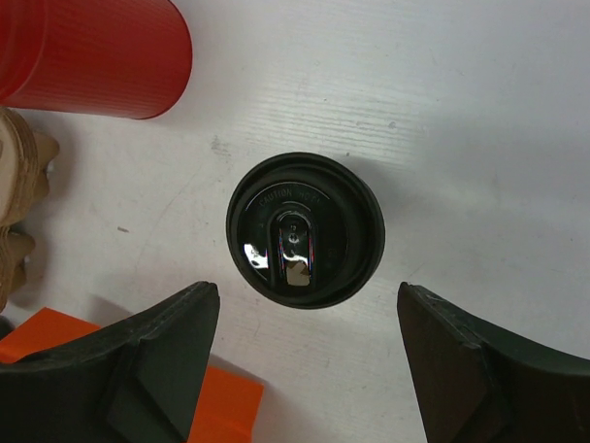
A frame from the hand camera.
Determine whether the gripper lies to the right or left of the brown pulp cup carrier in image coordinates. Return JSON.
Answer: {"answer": "right"}
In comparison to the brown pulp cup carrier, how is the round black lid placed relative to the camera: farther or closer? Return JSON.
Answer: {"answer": "closer"}
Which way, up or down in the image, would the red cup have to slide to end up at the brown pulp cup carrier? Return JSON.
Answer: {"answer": "down"}
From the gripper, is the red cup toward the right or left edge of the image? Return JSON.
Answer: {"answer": "left"}
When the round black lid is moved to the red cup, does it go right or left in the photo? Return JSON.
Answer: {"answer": "left"}
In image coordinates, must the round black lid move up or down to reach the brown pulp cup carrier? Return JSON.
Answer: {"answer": "up"}
